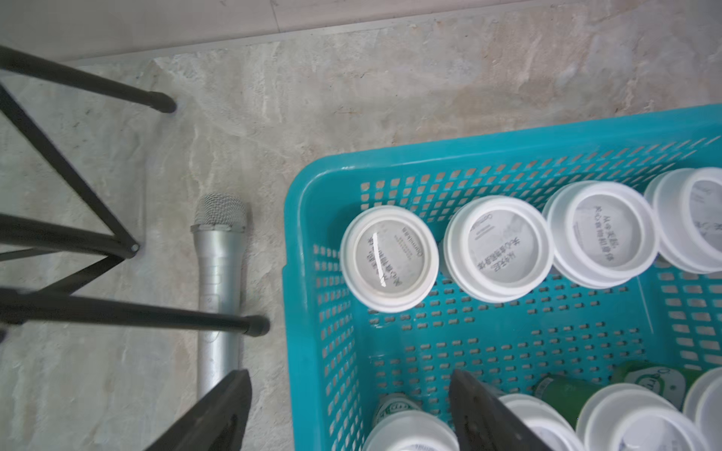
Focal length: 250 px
Q: Could you estimate how far the cup seen at (410,433) is from the fingertips of the gripper?
A: 10.2 centimeters
Q: How far would the fingers have to move in a straight line to touch the grey metal microphone seen at (218,273)?
A: 17.2 centimeters
